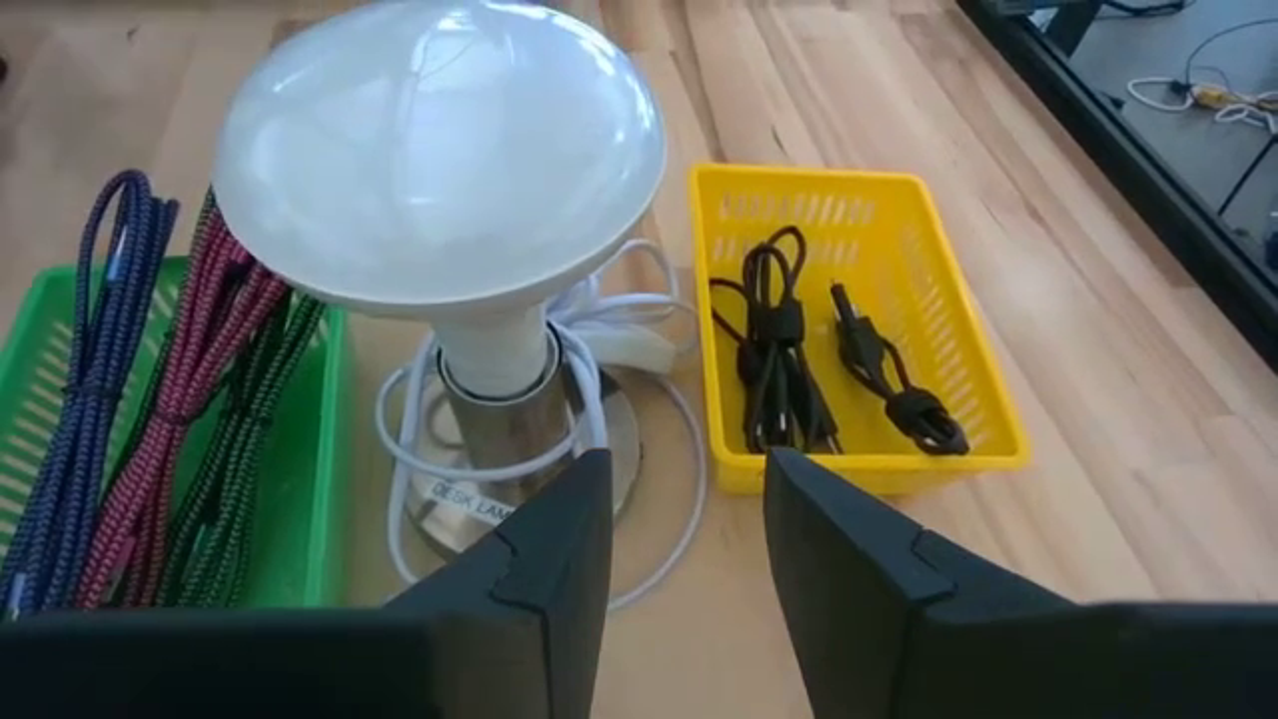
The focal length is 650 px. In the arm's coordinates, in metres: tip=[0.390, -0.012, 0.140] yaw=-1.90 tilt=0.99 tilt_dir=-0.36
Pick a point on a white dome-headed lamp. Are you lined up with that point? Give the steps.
White dome-headed lamp: at (440, 148)
Going straight down, the gripper lands at: (642, 664)
Offset right in the picture: about -0.047 m
Offset up in the picture: about 0.055 m
Picture right, in the arm's axes = (cos(yaw), sin(yaw)) = (cos(-1.90), sin(-1.90)) = (-0.323, -0.946)
Picture up, in the arm's axes = (-sin(yaw), cos(yaw)) = (0.946, -0.323)
Move = offset right * picture right + offset up * picture up = -0.047 * (-0.323, -0.946) + 0.055 * (0.946, -0.323) = (0.067, 0.027) m
Goal = tip + move = (0.390, -0.012) + (0.067, 0.027) = (0.457, 0.015) m
Distance to move = sqrt(0.067^2 + 0.027^2) = 0.072 m
Lined up (within 0.02 m)? 0.072 >= 0.02, so no
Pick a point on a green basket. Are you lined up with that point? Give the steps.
Green basket: at (320, 498)
Going straight down, the gripper lands at: (642, 664)
Offset right in the picture: about -0.101 m
Offset up in the picture: about 0.034 m
Picture right, in the arm's axes = (cos(yaw), sin(yaw)) = (cos(-1.90), sin(-1.90)) = (-0.323, -0.946)
Picture up, in the arm's axes = (-sin(yaw), cos(yaw)) = (0.946, -0.323)
Move = offset right * picture right + offset up * picture up = -0.101 * (-0.323, -0.946) + 0.034 * (0.946, -0.323) = (0.065, 0.085) m
Goal = tip + move = (0.390, -0.012) + (0.065, 0.085) = (0.455, 0.073) m
Distance to move = sqrt(0.065^2 + 0.085^2) = 0.107 m
Lined up (within 0.02 m)? 0.107 >= 0.02, so no
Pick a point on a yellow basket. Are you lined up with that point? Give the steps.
Yellow basket: at (939, 280)
Going straight down, the gripper lands at: (642, 664)
Offset right in the picture: about 0.127 m
Offset up in the picture: about 0.144 m
Picture right, in the arm's axes = (cos(yaw), sin(yaw)) = (cos(-1.90), sin(-1.90)) = (-0.323, -0.946)
Picture up, in the arm's axes = (-sin(yaw), cos(yaw)) = (0.946, -0.323)
Move = offset right * picture right + offset up * picture up = 0.127 * (-0.323, -0.946) + 0.144 * (0.946, -0.323) = (0.095, -0.167) m
Goal = tip + move = (0.390, -0.012) + (0.095, -0.167) = (0.485, -0.179) m
Distance to move = sqrt(0.095^2 + (-0.167)^2) = 0.192 m
Lined up (within 0.02 m)? 0.192 >= 0.02, so no
